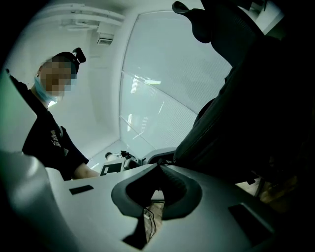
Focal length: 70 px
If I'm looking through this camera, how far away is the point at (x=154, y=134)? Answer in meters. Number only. 1.53
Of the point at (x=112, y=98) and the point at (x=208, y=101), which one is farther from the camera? point at (x=112, y=98)
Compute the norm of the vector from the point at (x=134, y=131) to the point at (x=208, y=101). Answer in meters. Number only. 1.75
